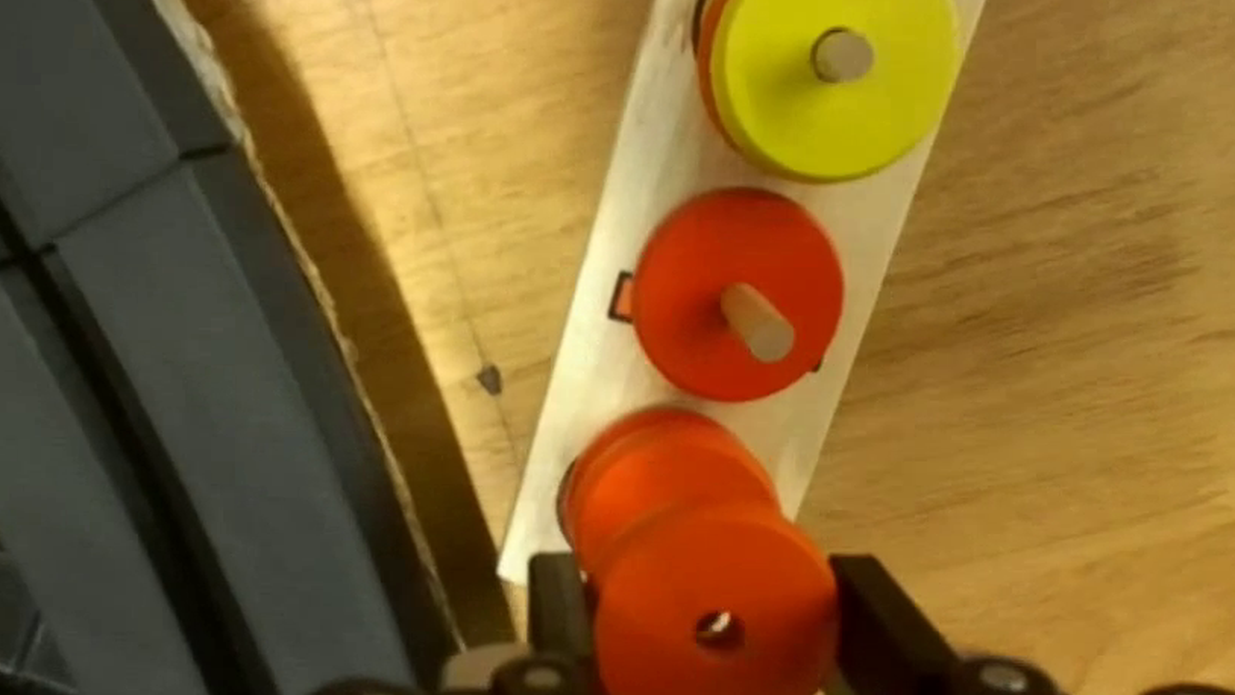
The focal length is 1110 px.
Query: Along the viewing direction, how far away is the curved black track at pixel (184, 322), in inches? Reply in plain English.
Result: The estimated depth of the curved black track at pixel (184, 322) from the camera is 6.7 inches.
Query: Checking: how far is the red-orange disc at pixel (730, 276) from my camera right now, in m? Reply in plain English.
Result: The estimated depth of the red-orange disc at pixel (730, 276) from the camera is 0.192 meters.
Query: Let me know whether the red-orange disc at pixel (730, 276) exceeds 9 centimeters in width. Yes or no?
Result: no
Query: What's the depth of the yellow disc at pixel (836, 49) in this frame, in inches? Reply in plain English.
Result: The camera sees the yellow disc at pixel (836, 49) at a depth of 6.5 inches.
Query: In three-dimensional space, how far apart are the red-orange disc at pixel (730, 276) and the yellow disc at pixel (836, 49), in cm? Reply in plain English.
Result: The red-orange disc at pixel (730, 276) and the yellow disc at pixel (836, 49) sit about 4.1 centimeters from each other.
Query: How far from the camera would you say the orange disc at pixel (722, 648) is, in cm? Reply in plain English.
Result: The camera sees the orange disc at pixel (722, 648) at a depth of 16.1 centimeters.
